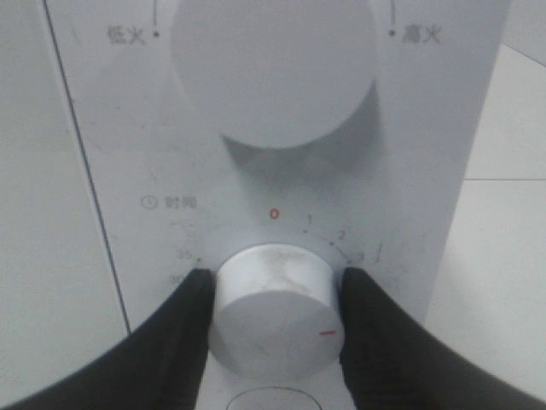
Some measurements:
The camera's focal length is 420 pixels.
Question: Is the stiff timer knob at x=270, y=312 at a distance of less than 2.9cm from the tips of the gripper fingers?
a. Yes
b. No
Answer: a

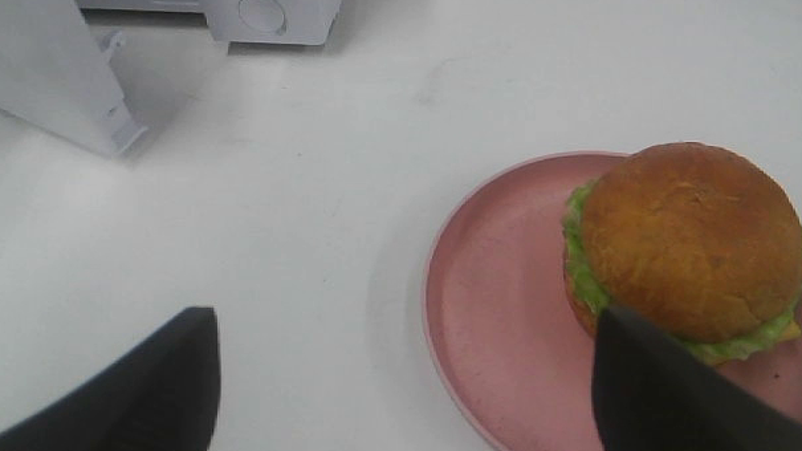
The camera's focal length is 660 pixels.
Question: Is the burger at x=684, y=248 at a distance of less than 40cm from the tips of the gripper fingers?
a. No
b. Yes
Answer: b

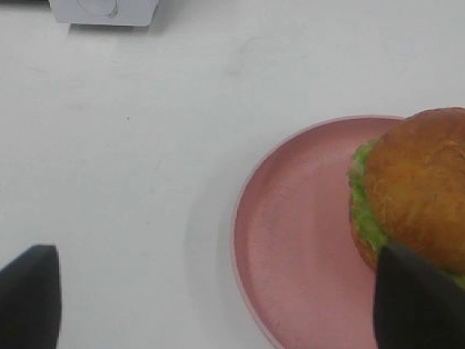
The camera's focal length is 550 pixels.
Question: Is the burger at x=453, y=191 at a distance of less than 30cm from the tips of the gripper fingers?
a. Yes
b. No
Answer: a

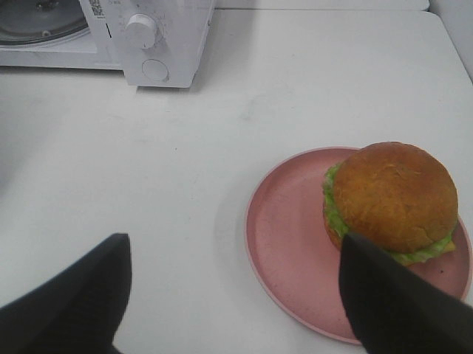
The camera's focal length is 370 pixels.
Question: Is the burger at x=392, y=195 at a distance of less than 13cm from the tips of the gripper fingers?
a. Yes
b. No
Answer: b

